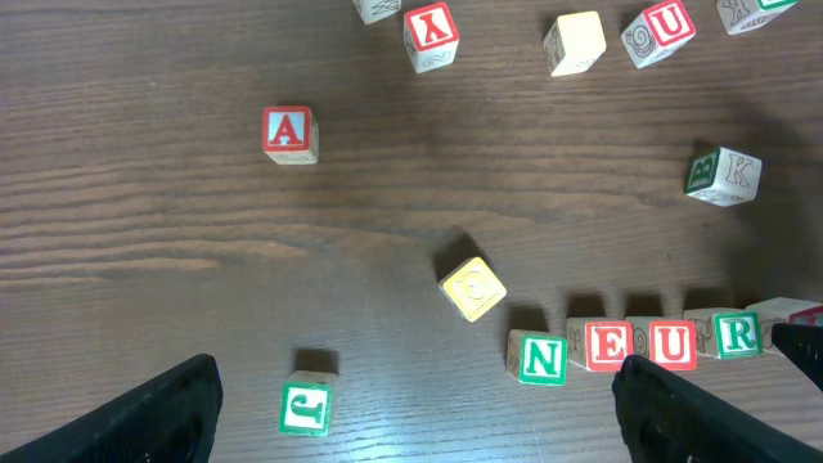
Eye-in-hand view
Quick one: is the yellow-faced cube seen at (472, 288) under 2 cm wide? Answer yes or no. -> no
